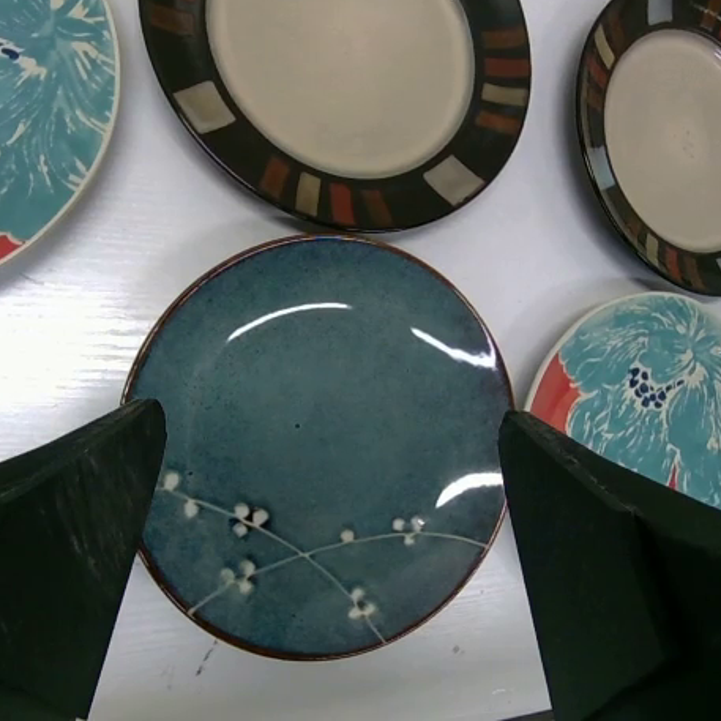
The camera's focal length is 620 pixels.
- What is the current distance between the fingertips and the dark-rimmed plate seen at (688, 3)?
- Roughly 446 mm.
